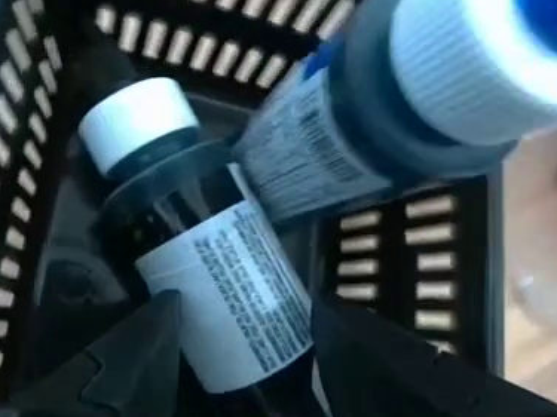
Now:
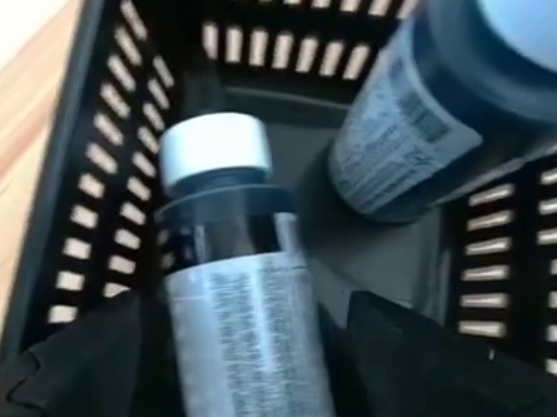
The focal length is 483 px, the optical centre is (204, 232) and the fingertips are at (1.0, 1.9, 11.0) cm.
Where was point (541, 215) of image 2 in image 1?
[405, 243]
